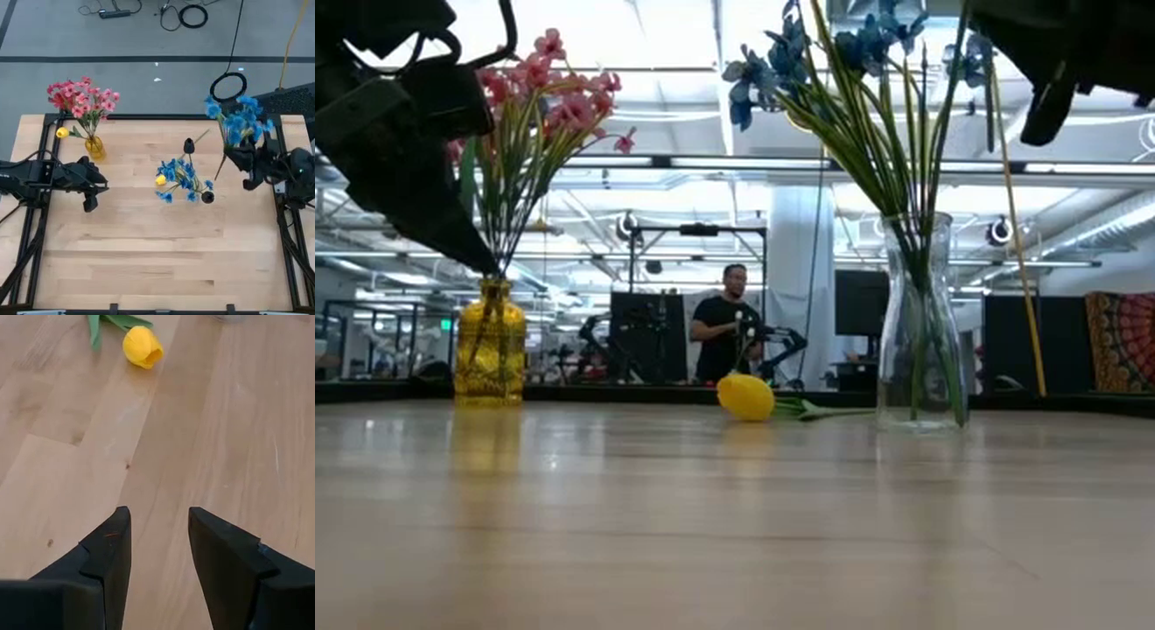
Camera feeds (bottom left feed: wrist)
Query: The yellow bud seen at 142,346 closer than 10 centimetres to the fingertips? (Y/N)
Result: N
